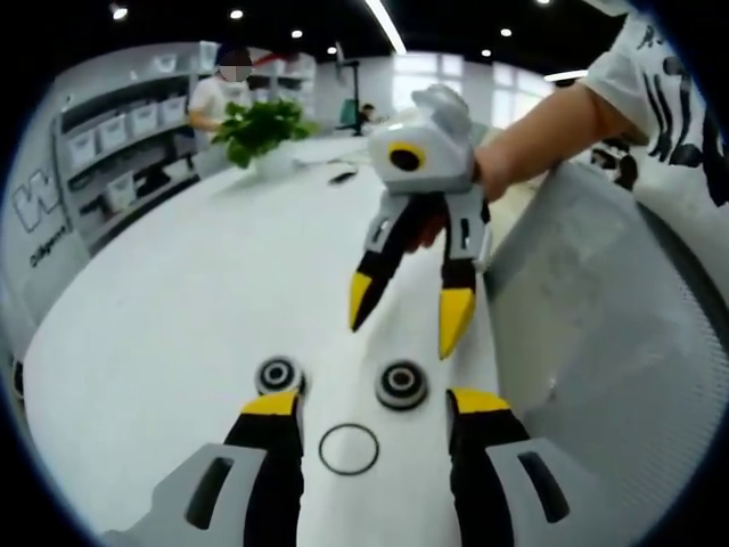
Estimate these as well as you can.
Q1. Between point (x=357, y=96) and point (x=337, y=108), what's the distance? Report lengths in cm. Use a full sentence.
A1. The distance of point (x=357, y=96) from point (x=337, y=108) is about 256.6 centimeters.

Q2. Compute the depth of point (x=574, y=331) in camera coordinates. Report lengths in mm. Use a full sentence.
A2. Along the camera's viewing axis, point (x=574, y=331) is 157 millimeters out.

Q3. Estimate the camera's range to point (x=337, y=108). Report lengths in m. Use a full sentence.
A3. Along the camera's viewing axis, point (x=337, y=108) is 3.542 meters out.

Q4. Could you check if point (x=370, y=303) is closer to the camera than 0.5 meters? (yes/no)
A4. yes

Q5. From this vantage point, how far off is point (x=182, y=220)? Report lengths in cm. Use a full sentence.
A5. Seen from the camera, point (x=182, y=220) lies at a depth of 52.7 centimeters.

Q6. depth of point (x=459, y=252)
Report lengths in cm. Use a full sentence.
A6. Point (x=459, y=252) sits 16.2 centimeters from the camera.

